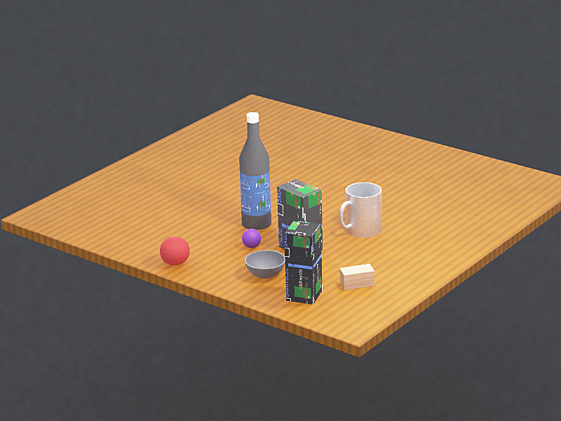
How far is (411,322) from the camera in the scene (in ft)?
18.30

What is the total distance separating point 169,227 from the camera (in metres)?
4.37

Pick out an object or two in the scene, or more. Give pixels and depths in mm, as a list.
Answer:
- mug (362, 210): 4254 mm
- box (303, 262): 3941 mm

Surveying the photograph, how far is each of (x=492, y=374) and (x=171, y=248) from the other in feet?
4.98

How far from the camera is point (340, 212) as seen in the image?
4.25m

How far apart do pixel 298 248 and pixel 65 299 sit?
6.613 feet

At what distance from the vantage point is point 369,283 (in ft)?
13.29

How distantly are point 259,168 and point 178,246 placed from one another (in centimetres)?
30.3

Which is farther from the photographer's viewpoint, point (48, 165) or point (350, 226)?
point (48, 165)

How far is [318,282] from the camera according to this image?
400.2 centimetres

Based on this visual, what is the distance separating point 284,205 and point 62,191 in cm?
71.5

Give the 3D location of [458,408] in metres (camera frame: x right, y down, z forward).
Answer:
(0.530, 0.591, 5.103)

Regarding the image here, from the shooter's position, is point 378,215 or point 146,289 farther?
point 146,289

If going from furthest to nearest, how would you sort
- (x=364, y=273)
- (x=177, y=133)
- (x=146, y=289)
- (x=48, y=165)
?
1. (x=48, y=165)
2. (x=146, y=289)
3. (x=177, y=133)
4. (x=364, y=273)

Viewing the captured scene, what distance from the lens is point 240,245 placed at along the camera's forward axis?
4.27 m

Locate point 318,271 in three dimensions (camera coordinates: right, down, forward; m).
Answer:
(0.089, 0.143, 3.992)

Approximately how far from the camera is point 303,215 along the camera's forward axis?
13.590 feet

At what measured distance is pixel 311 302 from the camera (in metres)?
3.98
